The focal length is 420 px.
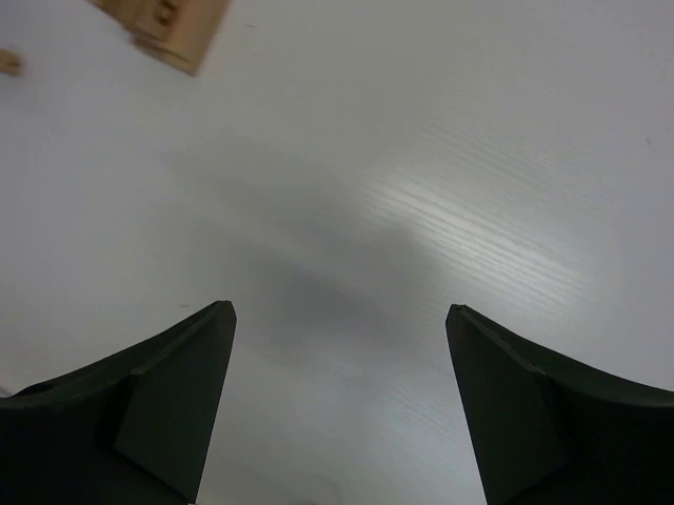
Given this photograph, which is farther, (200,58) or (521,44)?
(200,58)

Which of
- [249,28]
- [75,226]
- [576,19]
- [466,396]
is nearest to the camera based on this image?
[466,396]

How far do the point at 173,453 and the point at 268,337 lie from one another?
0.684 feet

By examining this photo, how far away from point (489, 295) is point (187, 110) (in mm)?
257

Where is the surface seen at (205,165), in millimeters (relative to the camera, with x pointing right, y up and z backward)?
(-103, 69, -308)

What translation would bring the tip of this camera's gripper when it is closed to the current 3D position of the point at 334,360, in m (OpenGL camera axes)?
(-0.005, -0.054, -0.155)

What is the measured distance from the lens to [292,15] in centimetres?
29.4

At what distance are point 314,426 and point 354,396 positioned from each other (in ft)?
0.13

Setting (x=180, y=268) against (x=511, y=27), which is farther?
(x=180, y=268)

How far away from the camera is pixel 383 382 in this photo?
0.984ft

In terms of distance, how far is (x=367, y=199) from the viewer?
11.57 inches

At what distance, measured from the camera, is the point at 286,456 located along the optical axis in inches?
12.32

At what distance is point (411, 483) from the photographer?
0.30 meters

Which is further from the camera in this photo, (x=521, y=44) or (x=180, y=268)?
(x=180, y=268)

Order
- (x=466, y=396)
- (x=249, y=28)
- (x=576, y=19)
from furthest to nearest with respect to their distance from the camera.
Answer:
(x=249, y=28) → (x=576, y=19) → (x=466, y=396)

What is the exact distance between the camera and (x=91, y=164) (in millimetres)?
320

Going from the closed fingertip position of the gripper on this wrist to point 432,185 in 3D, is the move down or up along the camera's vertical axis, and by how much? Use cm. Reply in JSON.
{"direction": "up", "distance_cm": 7.2}

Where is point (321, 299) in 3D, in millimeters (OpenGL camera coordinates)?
(-17, -30, -302)

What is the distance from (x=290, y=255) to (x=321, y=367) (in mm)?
86

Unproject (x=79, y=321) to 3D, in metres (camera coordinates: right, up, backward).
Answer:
(-0.213, -0.051, -0.329)

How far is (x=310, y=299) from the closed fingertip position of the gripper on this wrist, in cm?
15.6

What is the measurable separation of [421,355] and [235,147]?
0.665ft

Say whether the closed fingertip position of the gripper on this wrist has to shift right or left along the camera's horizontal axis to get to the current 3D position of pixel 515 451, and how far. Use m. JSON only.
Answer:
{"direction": "right", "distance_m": 0.042}

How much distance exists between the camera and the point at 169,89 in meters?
0.31

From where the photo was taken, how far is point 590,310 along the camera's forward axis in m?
0.28

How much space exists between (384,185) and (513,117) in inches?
3.84

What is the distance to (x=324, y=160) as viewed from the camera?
0.972 ft
